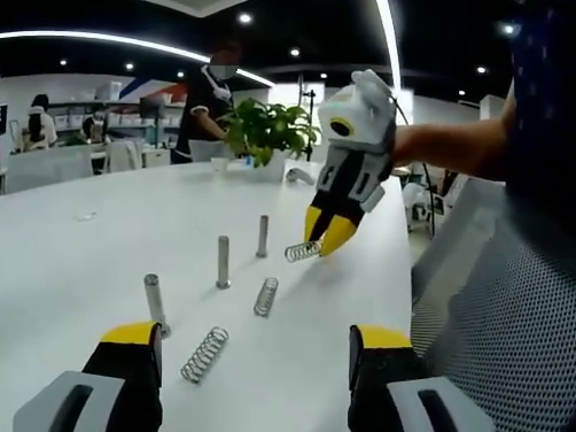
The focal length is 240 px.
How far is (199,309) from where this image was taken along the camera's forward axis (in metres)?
0.212

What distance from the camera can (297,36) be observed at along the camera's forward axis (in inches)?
124.31

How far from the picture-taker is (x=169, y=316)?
7.65 inches

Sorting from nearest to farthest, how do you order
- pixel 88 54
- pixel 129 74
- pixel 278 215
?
pixel 278 215
pixel 88 54
pixel 129 74

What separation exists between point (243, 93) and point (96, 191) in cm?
552.1

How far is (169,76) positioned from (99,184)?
467.4cm

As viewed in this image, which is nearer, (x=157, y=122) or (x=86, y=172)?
(x=86, y=172)

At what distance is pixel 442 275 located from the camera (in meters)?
0.258

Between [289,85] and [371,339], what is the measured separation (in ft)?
18.963

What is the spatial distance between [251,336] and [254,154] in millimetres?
732

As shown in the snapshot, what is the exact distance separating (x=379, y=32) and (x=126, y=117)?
446.7 centimetres

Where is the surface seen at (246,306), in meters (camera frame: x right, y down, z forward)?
(-0.041, 0.091, 0.231)

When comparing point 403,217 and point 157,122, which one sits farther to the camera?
point 157,122

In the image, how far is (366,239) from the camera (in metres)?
0.445

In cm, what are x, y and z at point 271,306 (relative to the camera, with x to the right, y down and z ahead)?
(-1.6, 9.2, 23.6)

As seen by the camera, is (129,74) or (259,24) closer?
(259,24)

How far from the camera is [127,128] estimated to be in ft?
11.397

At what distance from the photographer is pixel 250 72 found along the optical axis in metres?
4.653

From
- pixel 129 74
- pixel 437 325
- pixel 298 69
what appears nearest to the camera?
pixel 437 325

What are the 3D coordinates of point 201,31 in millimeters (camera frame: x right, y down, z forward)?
(-1298, -2977, 2884)

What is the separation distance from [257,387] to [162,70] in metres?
5.412

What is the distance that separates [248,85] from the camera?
16.790ft

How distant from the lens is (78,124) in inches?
108.94
